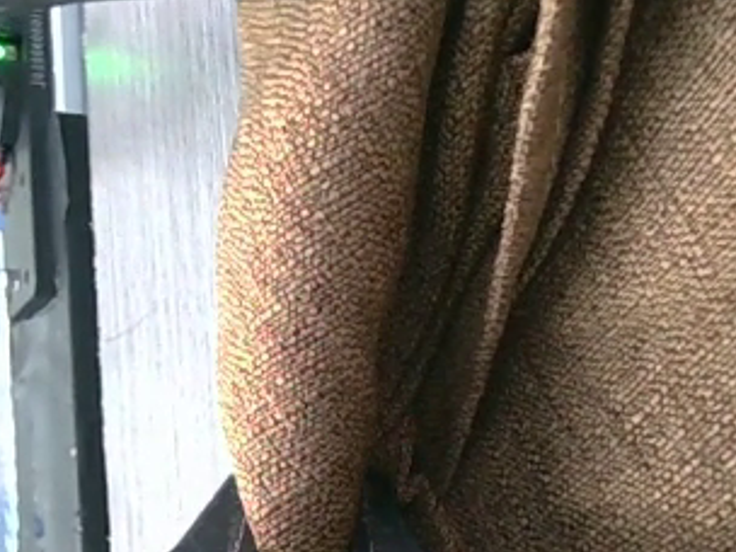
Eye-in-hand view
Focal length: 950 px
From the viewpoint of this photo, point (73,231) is 14.1 in away.
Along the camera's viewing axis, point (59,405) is 14.1 in out.
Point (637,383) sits 4.1 in from the camera.
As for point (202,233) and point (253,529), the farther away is point (202,233).
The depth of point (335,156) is 4.3 in.
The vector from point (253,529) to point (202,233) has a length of 5.2 in.
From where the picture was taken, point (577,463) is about 4.4 in away.
